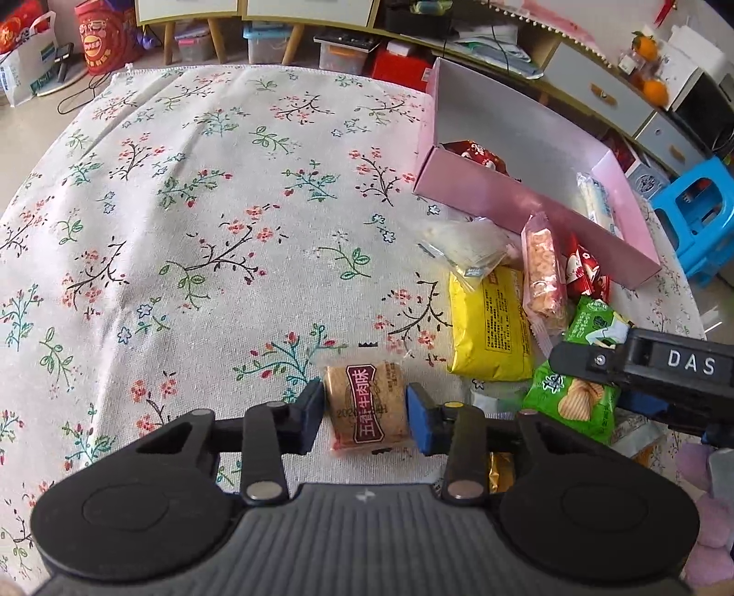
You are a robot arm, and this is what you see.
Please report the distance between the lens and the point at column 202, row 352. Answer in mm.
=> 160
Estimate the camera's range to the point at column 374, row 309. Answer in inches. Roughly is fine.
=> 8
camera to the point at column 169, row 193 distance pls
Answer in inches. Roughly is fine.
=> 8
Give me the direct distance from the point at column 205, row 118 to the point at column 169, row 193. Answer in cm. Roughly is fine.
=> 9
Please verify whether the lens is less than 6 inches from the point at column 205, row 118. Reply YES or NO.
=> NO
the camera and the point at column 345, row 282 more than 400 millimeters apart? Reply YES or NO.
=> NO
